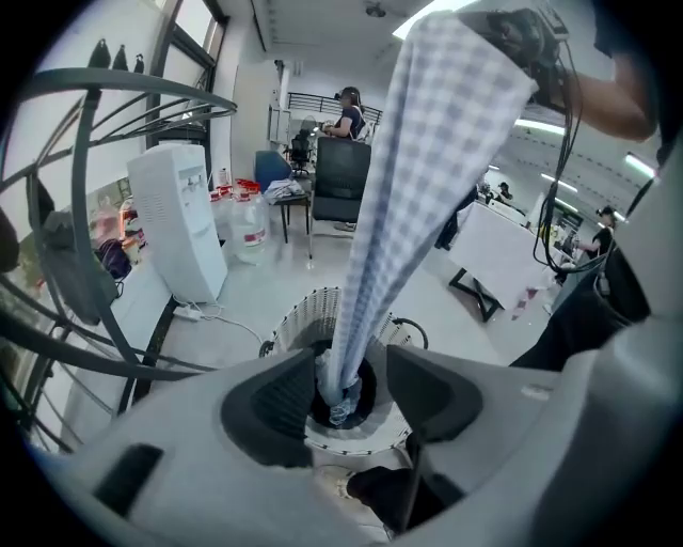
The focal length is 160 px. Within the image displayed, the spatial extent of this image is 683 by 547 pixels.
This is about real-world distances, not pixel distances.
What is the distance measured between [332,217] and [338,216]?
4.4cm

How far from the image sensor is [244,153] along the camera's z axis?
1.380m

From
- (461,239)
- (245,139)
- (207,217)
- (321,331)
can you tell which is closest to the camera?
(321,331)

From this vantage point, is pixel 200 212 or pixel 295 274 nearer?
pixel 200 212

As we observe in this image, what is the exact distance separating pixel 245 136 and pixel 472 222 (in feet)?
7.596

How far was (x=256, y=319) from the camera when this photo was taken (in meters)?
0.805

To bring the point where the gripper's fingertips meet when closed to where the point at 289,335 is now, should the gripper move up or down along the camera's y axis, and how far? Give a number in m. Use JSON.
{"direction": "down", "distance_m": 0.148}

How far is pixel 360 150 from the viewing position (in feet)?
4.025

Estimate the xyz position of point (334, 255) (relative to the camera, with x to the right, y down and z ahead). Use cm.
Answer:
(-11.1, -12.0, 144.1)

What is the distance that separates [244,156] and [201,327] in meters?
1.761

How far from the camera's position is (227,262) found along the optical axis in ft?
3.646

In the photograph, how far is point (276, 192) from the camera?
4.000 ft

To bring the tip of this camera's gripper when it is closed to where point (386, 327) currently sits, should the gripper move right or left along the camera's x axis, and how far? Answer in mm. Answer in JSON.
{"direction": "right", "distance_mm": 118}

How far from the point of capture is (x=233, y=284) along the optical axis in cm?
95.9

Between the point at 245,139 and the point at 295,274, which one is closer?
the point at 295,274

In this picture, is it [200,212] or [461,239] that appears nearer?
[200,212]

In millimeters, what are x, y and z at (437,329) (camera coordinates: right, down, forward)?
(599, 403, 958)

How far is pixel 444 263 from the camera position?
172.7 cm

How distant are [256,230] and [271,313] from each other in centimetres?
60.8

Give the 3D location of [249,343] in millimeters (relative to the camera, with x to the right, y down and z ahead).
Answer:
(-487, 371, 691)

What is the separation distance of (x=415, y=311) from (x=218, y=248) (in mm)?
1377

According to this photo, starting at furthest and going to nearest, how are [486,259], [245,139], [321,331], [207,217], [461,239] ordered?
1. [245,139]
2. [461,239]
3. [486,259]
4. [207,217]
5. [321,331]

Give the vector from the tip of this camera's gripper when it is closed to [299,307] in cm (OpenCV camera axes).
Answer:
(-14.5, 5.6, 33.7)

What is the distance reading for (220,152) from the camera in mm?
1268

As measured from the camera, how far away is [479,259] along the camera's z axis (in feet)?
3.211

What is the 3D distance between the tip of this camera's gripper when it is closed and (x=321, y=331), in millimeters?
558

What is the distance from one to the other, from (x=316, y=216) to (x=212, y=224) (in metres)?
0.650
